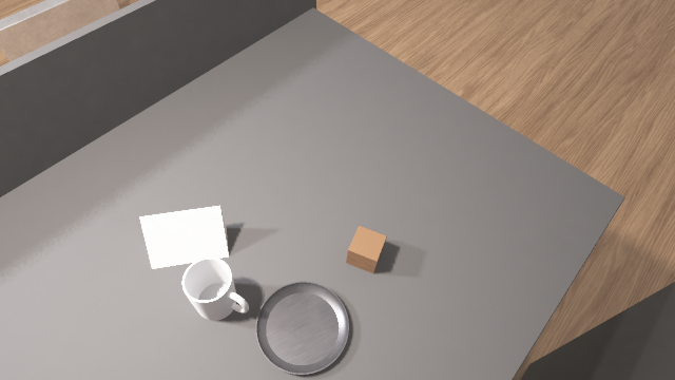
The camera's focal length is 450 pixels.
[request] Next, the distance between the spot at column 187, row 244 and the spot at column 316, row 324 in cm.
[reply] around 26.4cm
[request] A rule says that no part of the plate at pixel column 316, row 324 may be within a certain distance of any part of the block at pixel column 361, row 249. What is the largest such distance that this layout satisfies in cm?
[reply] around 6.3cm
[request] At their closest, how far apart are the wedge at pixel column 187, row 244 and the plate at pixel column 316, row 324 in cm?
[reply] around 11.1cm
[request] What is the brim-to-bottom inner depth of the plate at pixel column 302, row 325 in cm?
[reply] around 1.1cm
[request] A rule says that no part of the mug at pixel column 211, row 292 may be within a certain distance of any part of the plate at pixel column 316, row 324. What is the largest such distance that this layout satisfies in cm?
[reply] around 2.2cm
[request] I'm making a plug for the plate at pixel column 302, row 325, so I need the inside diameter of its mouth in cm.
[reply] around 14.8cm
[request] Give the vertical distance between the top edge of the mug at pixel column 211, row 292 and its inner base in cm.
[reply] around 9.0cm
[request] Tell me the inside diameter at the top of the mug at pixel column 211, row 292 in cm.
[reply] around 6.7cm
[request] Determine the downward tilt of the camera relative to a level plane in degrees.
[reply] around 56 degrees
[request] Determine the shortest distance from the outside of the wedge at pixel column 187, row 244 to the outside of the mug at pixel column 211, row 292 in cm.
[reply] around 4.5cm
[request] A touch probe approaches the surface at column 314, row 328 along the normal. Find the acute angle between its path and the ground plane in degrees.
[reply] around 90 degrees
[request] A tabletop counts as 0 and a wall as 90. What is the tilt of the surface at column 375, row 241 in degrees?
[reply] around 0 degrees
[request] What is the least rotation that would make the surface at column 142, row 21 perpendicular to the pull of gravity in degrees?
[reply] around 90 degrees
